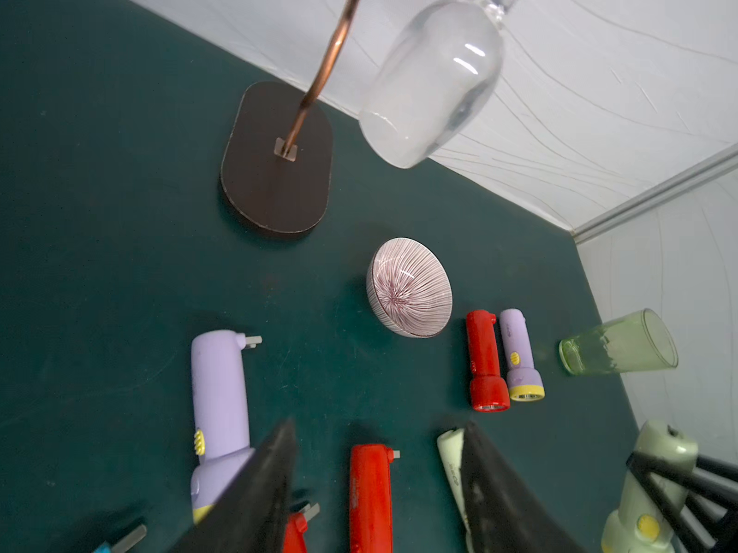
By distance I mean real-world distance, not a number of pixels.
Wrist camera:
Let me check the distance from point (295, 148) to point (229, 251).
Approximately 15.0 cm.
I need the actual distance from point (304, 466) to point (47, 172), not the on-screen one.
I get 31.6 cm.
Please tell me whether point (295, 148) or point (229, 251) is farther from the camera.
The more distant is point (295, 148).
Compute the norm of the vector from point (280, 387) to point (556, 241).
My estimate is 68.3 cm.
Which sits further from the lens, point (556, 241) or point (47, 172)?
It's point (556, 241).
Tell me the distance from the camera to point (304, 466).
The depth is 27.9 cm.
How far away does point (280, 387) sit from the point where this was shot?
Its depth is about 29.3 cm.
